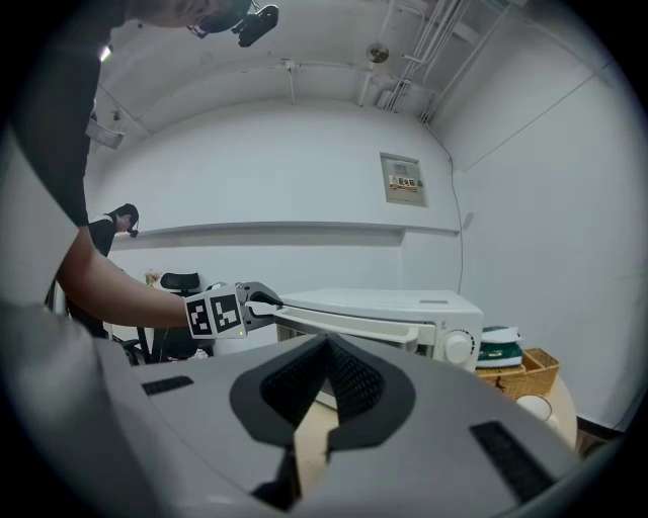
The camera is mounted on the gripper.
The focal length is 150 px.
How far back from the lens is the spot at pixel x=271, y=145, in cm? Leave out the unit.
121
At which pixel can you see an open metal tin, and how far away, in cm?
not in this picture
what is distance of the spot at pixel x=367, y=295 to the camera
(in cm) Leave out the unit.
37
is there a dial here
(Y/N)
Y
